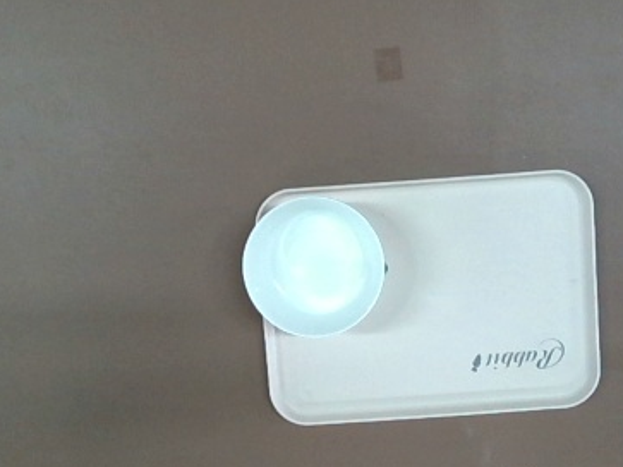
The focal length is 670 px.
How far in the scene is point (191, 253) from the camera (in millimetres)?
620

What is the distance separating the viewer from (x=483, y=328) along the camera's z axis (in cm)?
60.4

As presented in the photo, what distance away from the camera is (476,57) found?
1.929 ft

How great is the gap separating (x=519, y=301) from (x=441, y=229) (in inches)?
3.84

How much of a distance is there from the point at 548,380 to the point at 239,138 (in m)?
0.361

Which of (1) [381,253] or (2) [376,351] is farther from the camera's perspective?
(2) [376,351]

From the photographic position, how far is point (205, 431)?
63.1 cm

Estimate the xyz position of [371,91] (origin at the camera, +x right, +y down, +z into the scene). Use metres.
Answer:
(0.055, -0.127, 0.597)

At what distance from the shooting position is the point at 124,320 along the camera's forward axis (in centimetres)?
62.9

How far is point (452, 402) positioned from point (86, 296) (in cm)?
35.4

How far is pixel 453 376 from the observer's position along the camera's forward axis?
0.609 m

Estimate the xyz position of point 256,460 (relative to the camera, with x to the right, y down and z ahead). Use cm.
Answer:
(-5.1, 21.5, 63.0)

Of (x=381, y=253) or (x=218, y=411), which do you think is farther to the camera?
(x=218, y=411)

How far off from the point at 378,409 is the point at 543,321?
0.173 meters

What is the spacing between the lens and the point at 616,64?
1.901 ft

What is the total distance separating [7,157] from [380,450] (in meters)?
0.439

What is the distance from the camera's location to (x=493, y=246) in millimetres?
598

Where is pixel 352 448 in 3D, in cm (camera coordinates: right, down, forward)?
(3.9, 20.3, 62.2)

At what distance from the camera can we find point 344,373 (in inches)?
24.32

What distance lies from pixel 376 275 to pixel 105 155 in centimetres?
27.1
